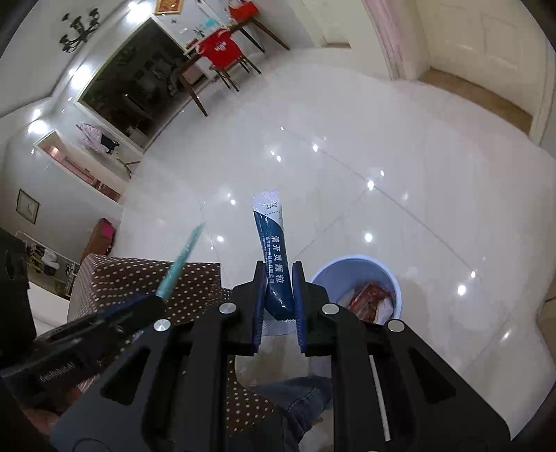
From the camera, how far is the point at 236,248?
1.146 metres

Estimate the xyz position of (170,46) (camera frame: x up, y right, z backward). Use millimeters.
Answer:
(3804, -2385, -3206)

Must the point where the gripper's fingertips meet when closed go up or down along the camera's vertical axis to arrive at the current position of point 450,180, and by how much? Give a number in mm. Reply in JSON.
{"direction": "up", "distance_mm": 191}

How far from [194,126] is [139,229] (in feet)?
5.109

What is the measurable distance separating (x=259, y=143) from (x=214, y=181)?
1.483ft

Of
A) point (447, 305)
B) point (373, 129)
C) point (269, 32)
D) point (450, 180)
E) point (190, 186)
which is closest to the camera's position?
point (447, 305)

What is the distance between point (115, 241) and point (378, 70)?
3.698m

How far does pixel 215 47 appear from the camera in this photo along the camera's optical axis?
1.864 m

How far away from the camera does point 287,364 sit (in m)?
0.709

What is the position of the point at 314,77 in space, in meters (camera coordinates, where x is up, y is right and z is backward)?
(1.239, 0.326, -1.603)

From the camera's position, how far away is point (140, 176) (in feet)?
10.214

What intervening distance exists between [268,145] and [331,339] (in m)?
1.469

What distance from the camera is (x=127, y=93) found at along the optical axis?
3591 millimetres

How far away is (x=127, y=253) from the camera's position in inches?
80.80

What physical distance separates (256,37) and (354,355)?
3.859m

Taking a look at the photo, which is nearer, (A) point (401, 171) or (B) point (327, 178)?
(A) point (401, 171)

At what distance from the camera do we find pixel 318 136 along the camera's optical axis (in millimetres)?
1210

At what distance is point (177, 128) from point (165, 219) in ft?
7.120

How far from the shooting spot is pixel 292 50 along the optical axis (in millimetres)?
2290

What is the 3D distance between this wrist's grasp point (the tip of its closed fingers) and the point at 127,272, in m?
0.230

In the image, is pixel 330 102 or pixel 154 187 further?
pixel 154 187

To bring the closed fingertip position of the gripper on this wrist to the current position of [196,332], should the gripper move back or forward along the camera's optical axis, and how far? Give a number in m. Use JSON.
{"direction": "back", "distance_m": 0.066}

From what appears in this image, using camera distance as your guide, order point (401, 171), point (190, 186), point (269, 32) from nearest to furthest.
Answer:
point (401, 171) → point (190, 186) → point (269, 32)

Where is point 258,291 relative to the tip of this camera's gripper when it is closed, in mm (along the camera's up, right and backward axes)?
(4, -10, 38)

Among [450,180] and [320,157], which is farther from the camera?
[320,157]

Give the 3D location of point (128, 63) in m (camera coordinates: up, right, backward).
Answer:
(3.587, -3.472, -3.084)

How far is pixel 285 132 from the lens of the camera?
1.407 metres
